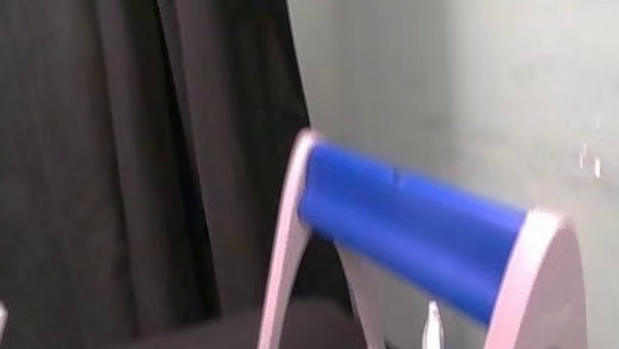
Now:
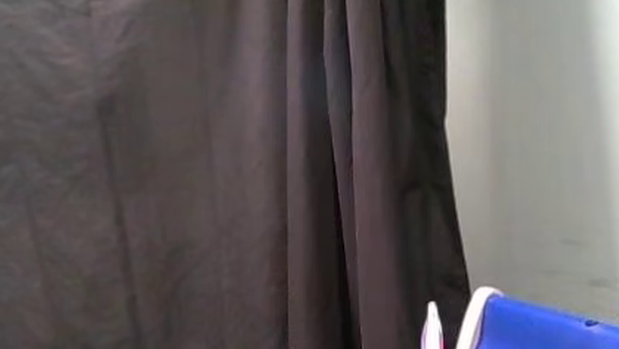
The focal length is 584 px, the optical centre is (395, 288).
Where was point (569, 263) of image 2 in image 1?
[408, 102]
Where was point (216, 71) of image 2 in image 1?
out of view
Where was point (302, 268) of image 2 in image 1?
[126, 103]
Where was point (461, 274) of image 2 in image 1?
[301, 111]
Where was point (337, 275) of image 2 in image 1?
[168, 112]
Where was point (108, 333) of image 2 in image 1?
out of view
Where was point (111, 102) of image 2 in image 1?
out of view
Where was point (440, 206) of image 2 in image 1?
[276, 36]
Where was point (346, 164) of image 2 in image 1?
out of view
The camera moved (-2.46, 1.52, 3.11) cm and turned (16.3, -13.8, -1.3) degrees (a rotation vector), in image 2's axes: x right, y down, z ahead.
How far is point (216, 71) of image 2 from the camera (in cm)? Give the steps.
In image 1: out of view, so can't triangulate
Estimated depth ≈ 109.1 cm
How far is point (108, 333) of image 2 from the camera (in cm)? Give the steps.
In image 1: out of view, so can't triangulate
Estimated depth ≈ 113.7 cm
